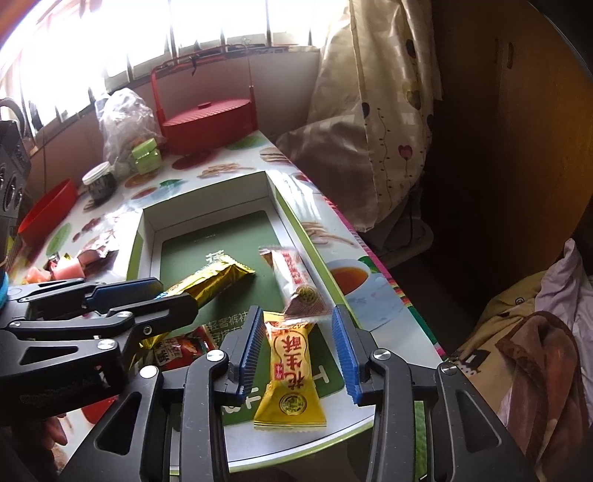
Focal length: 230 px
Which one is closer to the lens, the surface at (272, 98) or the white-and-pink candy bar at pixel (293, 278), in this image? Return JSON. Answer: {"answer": "white-and-pink candy bar at pixel (293, 278)"}
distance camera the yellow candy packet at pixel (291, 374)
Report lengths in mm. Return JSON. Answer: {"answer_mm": 111}
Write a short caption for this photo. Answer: A gripper poised over wrapped treats on a sunlit table.
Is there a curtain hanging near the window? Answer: Yes, a pale patterned curtain hangs beside it.
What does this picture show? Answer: Black gripper jaws with blue pads reach over a shallow box holding several wrapped snacks, on a table with a food-patterned cover beside a bright window.
